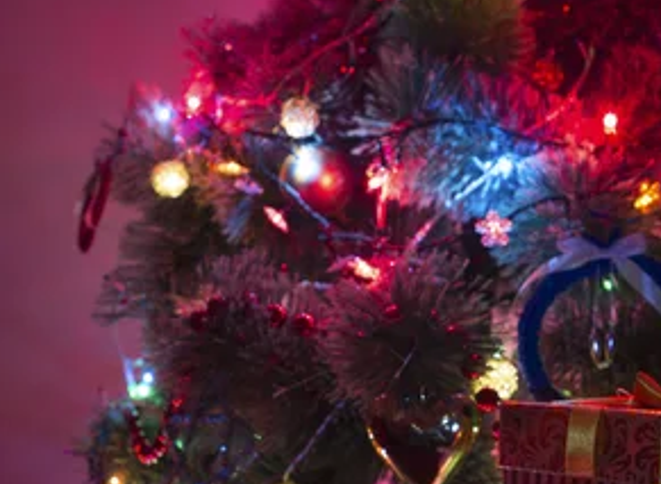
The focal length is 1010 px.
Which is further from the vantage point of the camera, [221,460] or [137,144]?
[137,144]

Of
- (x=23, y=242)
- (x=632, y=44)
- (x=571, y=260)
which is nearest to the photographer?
(x=571, y=260)

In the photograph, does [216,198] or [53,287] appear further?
[53,287]

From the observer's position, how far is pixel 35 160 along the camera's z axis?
5.07 feet

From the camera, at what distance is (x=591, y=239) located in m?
0.79

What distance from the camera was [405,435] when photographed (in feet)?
2.65

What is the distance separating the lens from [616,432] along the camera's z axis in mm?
636

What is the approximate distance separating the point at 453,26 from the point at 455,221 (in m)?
0.17

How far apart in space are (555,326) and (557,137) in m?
0.16

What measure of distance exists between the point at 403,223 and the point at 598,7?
289 millimetres

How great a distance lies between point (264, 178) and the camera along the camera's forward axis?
0.98 m

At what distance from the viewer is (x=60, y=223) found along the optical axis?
5.10 feet

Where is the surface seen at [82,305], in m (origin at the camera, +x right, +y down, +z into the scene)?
(-0.38, 0.10, 1.55)

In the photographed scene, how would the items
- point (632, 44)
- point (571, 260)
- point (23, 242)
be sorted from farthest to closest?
point (23, 242) > point (632, 44) > point (571, 260)

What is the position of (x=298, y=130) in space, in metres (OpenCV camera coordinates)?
(-0.03, -0.10, 0.92)

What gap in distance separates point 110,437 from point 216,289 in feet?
0.85

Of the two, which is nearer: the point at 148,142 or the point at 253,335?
the point at 253,335

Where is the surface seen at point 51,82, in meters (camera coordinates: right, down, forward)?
(-0.42, -0.24, 1.55)

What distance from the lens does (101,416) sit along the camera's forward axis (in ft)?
3.51

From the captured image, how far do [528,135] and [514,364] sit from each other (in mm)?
195

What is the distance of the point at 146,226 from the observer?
1128 mm

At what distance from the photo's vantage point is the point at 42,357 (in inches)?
59.9

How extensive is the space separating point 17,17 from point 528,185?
98 cm
